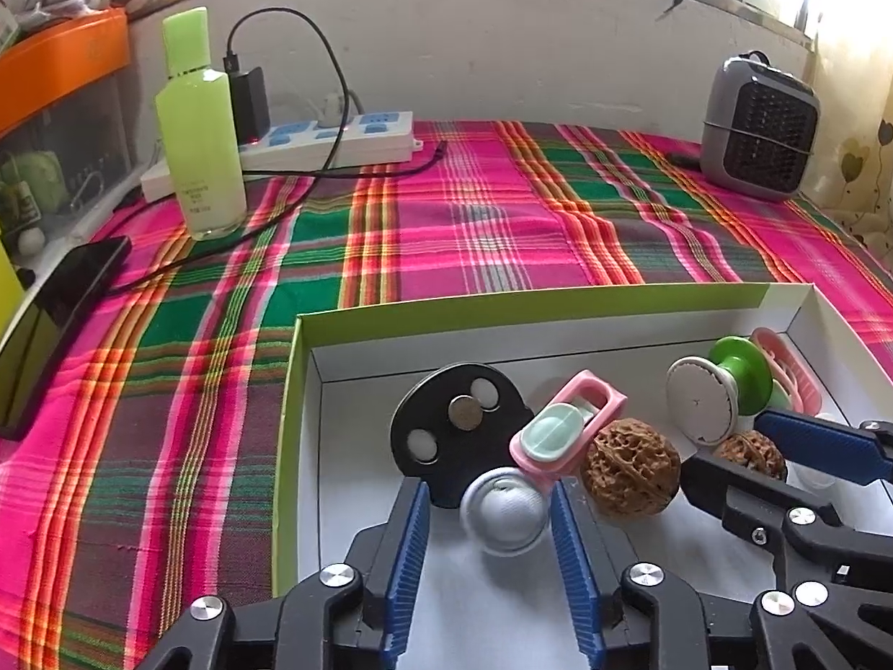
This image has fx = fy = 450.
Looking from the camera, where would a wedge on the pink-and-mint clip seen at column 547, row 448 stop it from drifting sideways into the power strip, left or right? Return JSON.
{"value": "left"}
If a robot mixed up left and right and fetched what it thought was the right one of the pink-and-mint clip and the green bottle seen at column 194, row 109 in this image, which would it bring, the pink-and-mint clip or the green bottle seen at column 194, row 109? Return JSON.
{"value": "the green bottle"}
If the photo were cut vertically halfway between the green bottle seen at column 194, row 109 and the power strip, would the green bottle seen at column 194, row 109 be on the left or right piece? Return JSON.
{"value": "left"}
